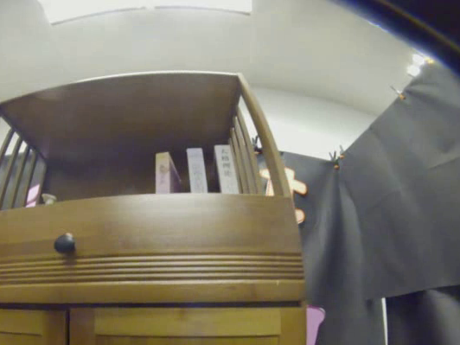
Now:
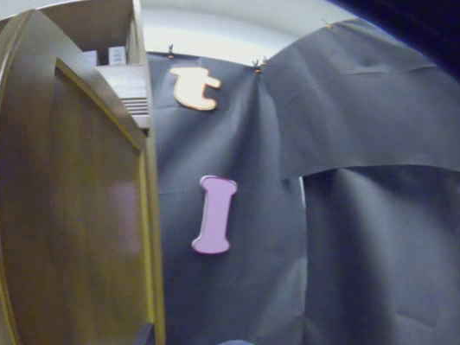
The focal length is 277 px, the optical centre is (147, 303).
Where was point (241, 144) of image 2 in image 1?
[329, 264]
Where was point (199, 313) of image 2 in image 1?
out of view
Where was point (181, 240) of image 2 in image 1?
out of view
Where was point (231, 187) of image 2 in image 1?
[319, 315]
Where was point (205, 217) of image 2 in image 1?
out of view
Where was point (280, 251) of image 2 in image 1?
out of view
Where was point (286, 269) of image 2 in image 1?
out of view
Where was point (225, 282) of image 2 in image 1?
out of view
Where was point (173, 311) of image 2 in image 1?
out of view
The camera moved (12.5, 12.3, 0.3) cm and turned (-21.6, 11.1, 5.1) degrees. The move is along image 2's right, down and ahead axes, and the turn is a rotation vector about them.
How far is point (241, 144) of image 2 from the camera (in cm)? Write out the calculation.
Match in image 1: (329, 264)
Lens distortion: too large to triangulate
Depth by eye: about 87.0 cm
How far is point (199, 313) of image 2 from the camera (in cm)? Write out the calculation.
Match in image 1: out of view, so can't triangulate
Depth by eye: about 106.3 cm
